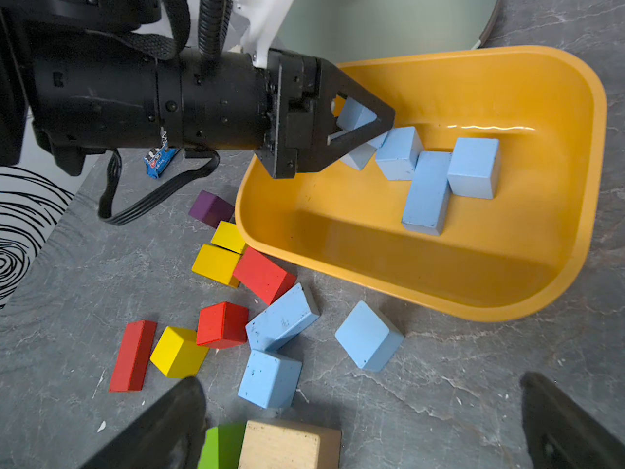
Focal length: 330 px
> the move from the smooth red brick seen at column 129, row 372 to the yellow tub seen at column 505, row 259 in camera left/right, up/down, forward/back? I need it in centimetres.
32.0 cm right, then 11.6 cm up, then 9.3 cm back
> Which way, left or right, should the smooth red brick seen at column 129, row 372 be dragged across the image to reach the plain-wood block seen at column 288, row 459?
Right
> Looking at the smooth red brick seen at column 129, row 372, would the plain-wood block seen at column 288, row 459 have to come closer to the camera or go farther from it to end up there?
Farther
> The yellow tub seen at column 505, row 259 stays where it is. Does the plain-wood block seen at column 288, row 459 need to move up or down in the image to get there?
Up
